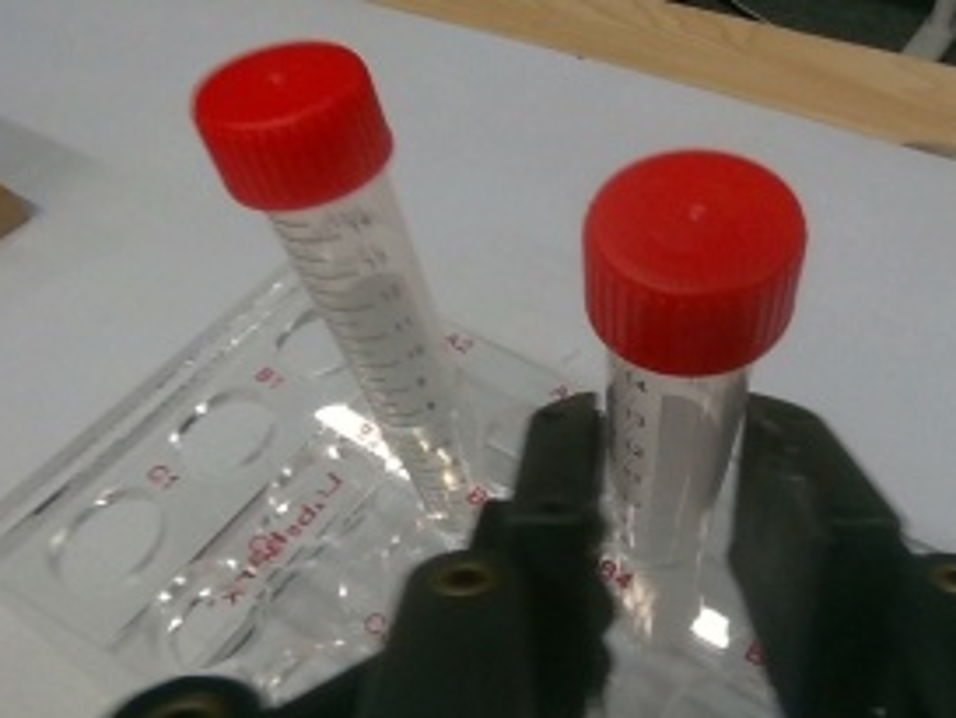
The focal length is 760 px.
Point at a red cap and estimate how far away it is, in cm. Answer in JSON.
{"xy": [288, 113], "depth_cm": 8.3}
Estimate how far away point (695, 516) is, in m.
0.092
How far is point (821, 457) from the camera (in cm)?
8.2
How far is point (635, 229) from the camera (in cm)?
5.6
